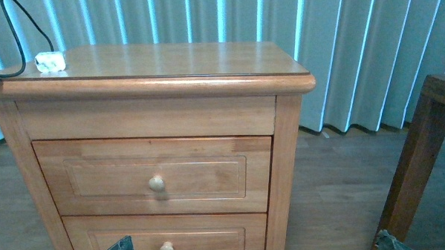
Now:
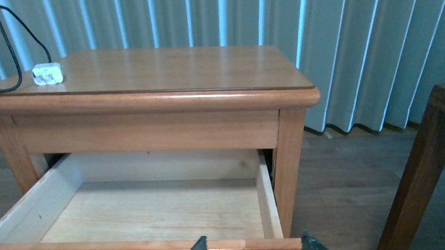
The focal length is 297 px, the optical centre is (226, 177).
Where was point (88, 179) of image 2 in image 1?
hidden
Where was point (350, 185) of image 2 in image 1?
[347, 181]
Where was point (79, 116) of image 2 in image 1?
[80, 101]
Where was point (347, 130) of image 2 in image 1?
[344, 130]
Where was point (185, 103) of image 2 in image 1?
[184, 88]
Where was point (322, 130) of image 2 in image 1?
[319, 129]
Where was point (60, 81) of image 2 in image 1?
[62, 68]
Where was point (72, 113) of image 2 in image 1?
[74, 98]
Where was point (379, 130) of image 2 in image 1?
[376, 130]
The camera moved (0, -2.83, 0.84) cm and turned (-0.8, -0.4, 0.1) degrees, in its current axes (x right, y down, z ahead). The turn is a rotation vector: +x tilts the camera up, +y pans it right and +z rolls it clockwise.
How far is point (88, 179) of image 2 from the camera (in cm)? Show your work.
Same point in image 1: hidden, so can't triangulate
Estimated depth ≈ 56.7 cm
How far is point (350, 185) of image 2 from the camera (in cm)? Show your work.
Same point in image 1: (347, 181)
Lens distortion: small
Corrected for the turn = (347, 181) rotated by (0.8, 0.4, -0.1) degrees = (349, 177)
Disparity in y = 177 - 185 = -8 px, too small to triangulate
Estimated depth ≈ 110.1 cm
